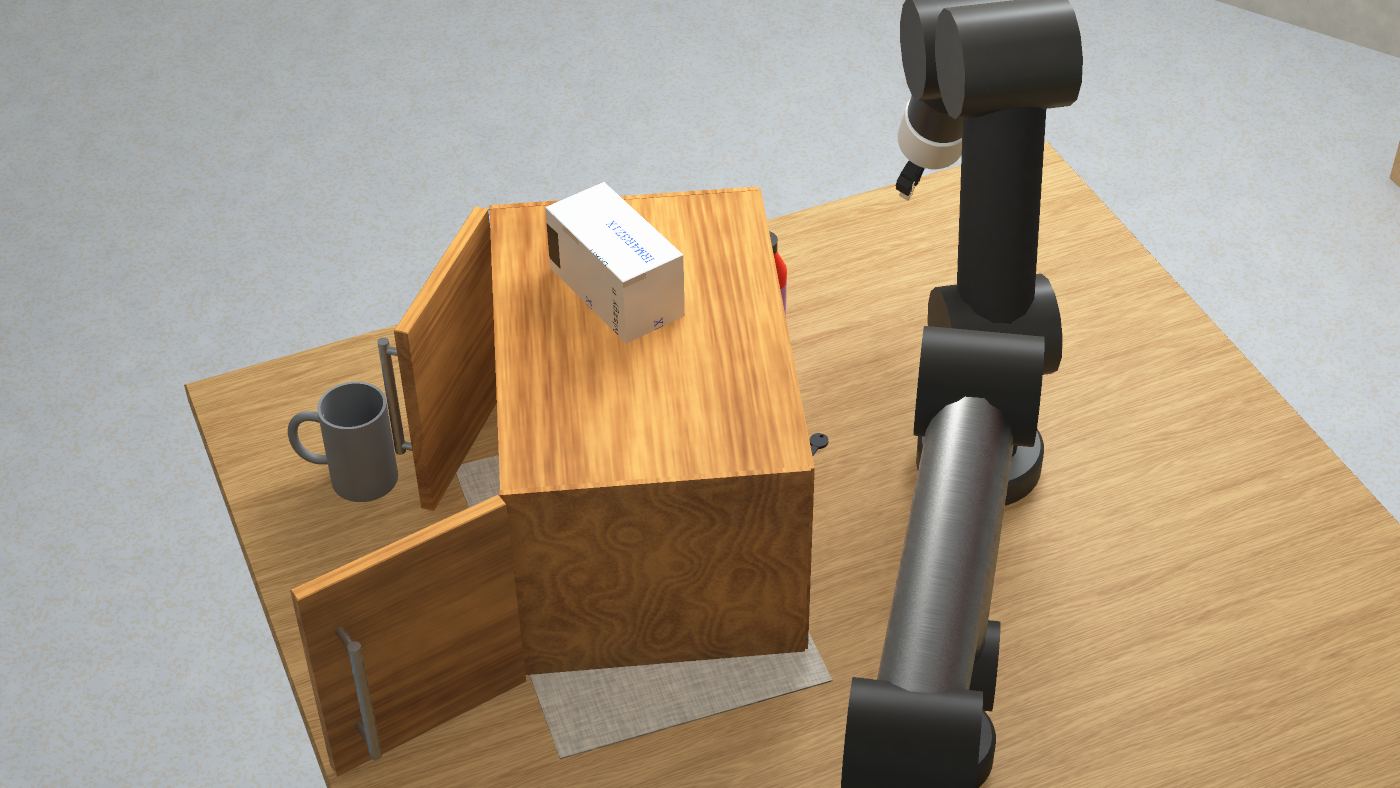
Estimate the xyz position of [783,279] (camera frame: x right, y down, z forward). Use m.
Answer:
(0.088, -0.120, 2.161)

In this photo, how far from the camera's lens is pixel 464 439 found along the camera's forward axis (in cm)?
208.5

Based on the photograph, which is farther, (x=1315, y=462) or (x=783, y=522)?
(x=1315, y=462)

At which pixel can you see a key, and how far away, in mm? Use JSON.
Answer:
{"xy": [818, 442], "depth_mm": 2110}

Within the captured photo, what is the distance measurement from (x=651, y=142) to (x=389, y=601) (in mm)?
2239

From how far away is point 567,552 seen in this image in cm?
178.8

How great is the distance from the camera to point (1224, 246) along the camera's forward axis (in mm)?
3612

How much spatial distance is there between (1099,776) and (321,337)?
6.495 ft

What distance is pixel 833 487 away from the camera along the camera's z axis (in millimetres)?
2069

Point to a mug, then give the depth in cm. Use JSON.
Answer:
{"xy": [352, 441], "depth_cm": 200.3}

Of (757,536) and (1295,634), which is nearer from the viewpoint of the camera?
(757,536)

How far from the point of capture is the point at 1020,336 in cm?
142.3

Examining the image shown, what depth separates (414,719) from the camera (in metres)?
1.83

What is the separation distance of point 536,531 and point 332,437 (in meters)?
0.33

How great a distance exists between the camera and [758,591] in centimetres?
184.9

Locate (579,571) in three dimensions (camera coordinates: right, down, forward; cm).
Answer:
(-10.6, 15.6, 180.7)

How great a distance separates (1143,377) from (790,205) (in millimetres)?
1595

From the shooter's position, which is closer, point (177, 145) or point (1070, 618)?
point (1070, 618)

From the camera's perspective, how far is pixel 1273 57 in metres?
4.03
